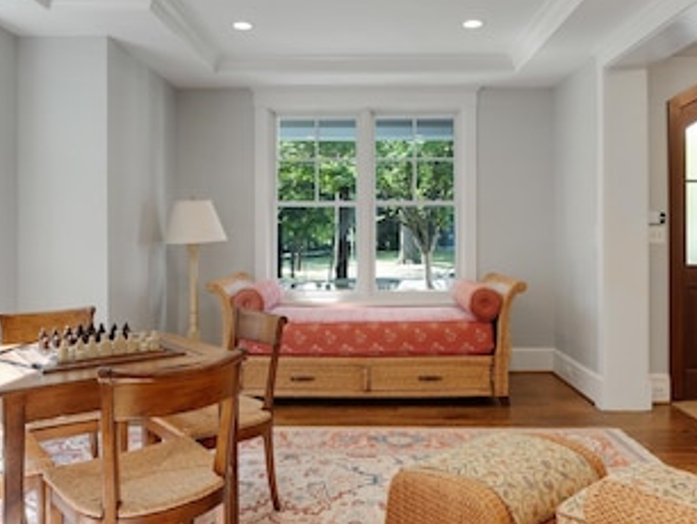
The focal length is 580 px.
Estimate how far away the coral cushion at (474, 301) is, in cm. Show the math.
Edges: (451, 294), (504, 294)
Real size: about 37.4 cm
Apparent size = 504 - 451 = 53 px
Depth = focal length * real size / apparent size = 580 * 37.4 / 53 = 409.3 cm
